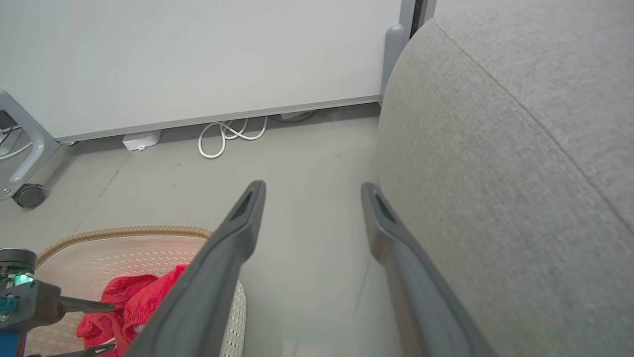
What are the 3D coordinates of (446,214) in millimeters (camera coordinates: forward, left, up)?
(168, -92, -26)

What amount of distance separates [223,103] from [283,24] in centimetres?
24.3

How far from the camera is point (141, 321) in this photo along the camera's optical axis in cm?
31.4

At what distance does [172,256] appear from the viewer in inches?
14.16

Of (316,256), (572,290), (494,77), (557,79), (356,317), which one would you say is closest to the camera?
(572,290)

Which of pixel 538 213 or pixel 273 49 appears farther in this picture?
pixel 273 49

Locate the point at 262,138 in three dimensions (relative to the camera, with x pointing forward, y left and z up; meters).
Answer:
(0.679, 0.145, 0.110)

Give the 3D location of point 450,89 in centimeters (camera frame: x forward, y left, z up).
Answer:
(18.7, -10.7, 7.0)

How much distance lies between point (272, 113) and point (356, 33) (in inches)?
10.89

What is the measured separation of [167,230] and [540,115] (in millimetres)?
384

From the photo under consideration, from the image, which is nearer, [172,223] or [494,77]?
[494,77]

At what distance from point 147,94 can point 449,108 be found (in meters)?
0.661

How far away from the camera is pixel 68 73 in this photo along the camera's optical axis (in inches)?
20.63

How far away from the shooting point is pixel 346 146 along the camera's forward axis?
0.622 m

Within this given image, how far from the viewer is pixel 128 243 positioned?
0.335 metres

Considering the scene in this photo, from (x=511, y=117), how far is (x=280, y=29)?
48.4 cm

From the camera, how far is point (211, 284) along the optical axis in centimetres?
6.3

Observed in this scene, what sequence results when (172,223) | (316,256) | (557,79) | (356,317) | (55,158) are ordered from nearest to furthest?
(557,79) < (356,317) < (316,256) < (172,223) < (55,158)

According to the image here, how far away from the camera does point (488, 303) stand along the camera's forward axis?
0.407 ft

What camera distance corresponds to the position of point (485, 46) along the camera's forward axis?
18.0 cm

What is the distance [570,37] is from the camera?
5.75 inches

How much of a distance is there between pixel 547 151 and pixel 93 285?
55.7cm

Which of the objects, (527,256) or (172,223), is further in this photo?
(172,223)
